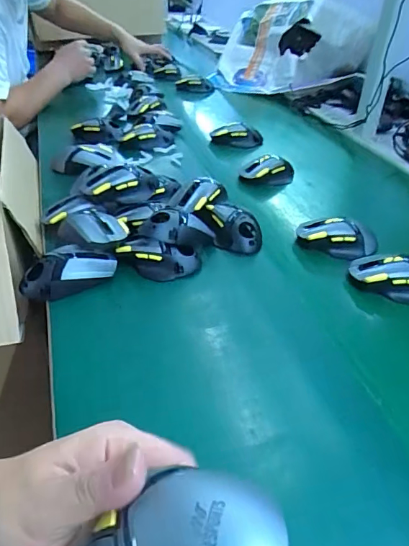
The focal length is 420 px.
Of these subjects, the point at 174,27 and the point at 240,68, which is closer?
the point at 240,68

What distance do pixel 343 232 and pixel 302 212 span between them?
0.143 m

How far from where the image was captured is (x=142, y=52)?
139.3cm

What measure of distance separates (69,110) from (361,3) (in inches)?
34.41

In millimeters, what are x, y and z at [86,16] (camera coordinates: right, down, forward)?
(-378, -825, 1365)

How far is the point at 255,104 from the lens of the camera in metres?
1.220

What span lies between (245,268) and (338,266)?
0.426ft

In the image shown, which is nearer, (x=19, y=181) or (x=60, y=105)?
(x=19, y=181)

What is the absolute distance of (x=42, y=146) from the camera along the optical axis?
1.124 meters

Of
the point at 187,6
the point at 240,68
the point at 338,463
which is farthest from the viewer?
the point at 187,6

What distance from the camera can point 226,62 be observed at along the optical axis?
1.369 meters

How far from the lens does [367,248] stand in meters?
0.604

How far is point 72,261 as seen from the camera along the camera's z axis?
526 millimetres

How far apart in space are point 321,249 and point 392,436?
281mm

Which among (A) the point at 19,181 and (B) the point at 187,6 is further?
(B) the point at 187,6

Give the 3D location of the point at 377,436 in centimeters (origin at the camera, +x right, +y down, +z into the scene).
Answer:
(16.4, 15.4, 40.1)

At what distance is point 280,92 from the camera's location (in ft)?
3.955

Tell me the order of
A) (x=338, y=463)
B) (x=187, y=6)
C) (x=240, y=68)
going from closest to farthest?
(x=338, y=463) < (x=240, y=68) < (x=187, y=6)

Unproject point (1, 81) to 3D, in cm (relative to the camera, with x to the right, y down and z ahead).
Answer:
(-48.1, -45.6, 100.9)

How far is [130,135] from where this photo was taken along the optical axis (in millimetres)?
868

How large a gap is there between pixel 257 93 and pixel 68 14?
0.664 m

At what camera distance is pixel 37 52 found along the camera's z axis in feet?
5.289

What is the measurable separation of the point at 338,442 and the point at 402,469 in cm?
5.7
